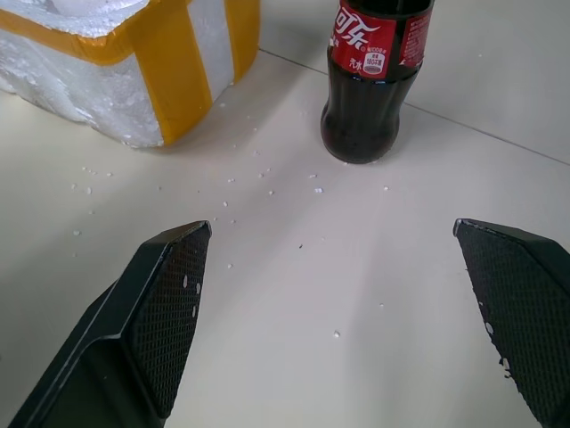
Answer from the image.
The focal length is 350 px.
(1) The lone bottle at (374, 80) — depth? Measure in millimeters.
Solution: 203
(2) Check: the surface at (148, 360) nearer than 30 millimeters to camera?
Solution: no
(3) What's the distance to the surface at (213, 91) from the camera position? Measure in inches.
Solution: 11.4
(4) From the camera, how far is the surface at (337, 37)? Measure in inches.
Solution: 7.9
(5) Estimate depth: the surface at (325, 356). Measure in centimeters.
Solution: 19.9
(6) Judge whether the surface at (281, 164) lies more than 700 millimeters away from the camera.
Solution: no
